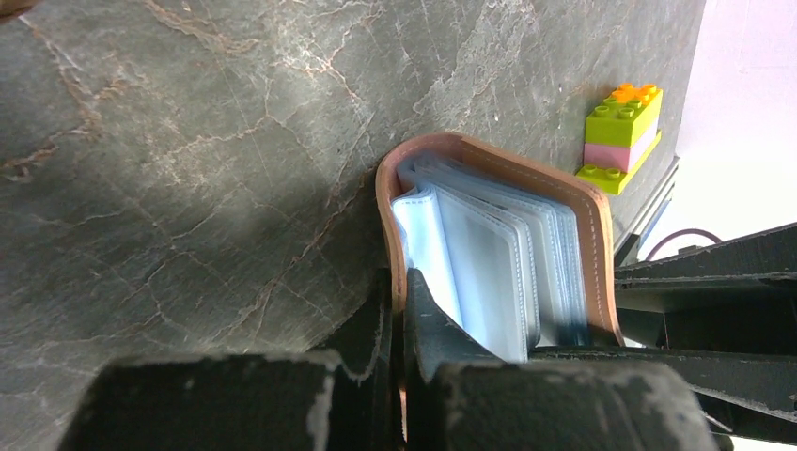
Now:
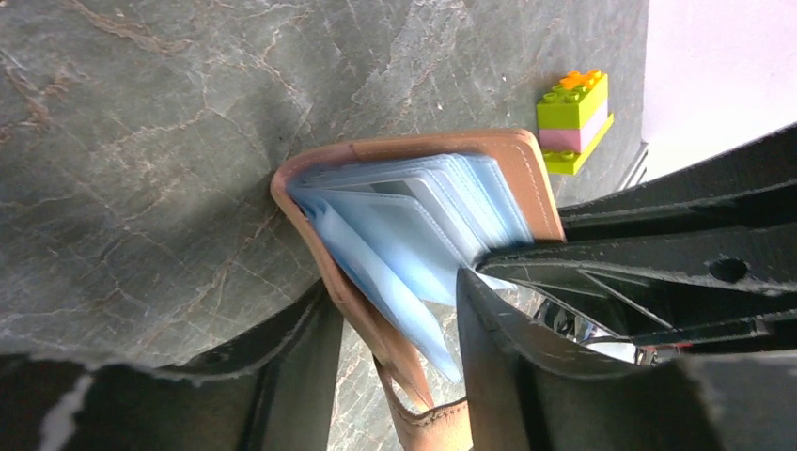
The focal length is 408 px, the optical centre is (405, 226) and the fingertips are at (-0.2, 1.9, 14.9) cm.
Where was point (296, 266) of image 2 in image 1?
[339, 286]
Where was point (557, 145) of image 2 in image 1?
[603, 161]
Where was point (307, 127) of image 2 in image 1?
[366, 138]
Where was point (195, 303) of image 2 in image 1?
[236, 327]
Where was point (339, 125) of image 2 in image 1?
[398, 136]
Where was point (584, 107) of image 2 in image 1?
[637, 125]
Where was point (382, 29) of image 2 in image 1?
[452, 33]
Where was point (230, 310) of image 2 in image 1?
[270, 332]
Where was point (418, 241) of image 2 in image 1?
[491, 278]
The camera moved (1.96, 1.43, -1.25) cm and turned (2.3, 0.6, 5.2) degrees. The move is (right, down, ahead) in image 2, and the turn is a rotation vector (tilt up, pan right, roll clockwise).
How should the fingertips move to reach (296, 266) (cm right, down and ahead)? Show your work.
In image 1: (339, 286)
Lens distortion: small
Corrected for the turn = (339, 286) rotated by (-2.3, -0.6, -5.2) degrees = (341, 309)
Shift in x = 341 - 296 = 45 px
Pixels from centre = 341 - 405 = -64 px
Depth = (focal length × move right - pixels from centre × move ahead) / shift = (408 × 1.96 - (-64) × (-1.25)) / 45 = (799.68 - 80) / 45 = 719.68 / 45 = 16.0 cm
Right of the camera = (x - centre x) × depth / focal length = (296 - 405) × 16.0 / 408 = -4.3 cm
Down from the camera = (y - centre y) × depth / focal length = (266 - 226) × 16.0 / 408 = 1.6 cm
From the fingertips = (right, down, depth) - fingertips = (-4.3, 1.6, 16.0) - (-0.2, 1.9, 14.9) = (-4.1, -0.3, 1.1) cm
Would closing now pinch that exact spot? maybe
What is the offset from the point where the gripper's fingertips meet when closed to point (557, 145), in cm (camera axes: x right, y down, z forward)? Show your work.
In image 1: (603, 161)
Lens distortion: small
Corrected for the turn = (603, 161) rotated by (-2.3, -0.6, -5.2) degrees = (591, 161)
Shift in x = 591 - 557 = 34 px
Pixels from centre = 591 - 405 = 186 px
Depth = (focal length × move right - pixels from centre × move ahead) / shift = (408 × 1.96 - 186 × (-1.25)) / 34 = (799.68 - (-232.5)) / 34 = 1032.18 / 34 = 30.4 cm
Right of the camera = (x - centre x) × depth / focal length = (557 - 405) × 30.4 / 408 = 11.3 cm
Down from the camera = (y - centre y) × depth / focal length = (145 - 226) × 30.4 / 408 = -6.0 cm
From the fingertips = (right, down, depth) - fingertips = (11.3, -6.0, 30.4) - (-0.2, 1.9, 14.9) = (11.5, -7.9, 15.5) cm
Would closing now pinch that exact spot? no
